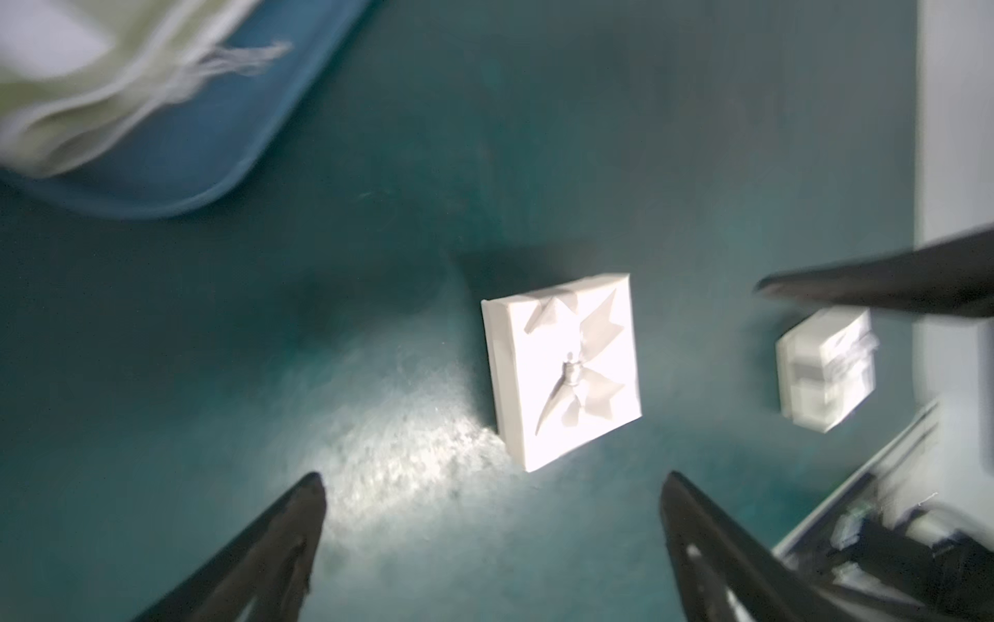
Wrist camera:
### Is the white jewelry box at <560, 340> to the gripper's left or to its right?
Right.

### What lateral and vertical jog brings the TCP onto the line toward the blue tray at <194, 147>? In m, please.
0.106 meters to the left, then 0.077 meters up.

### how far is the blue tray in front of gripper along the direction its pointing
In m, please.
0.071 meters.

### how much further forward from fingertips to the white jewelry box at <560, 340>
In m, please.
0.075 meters.

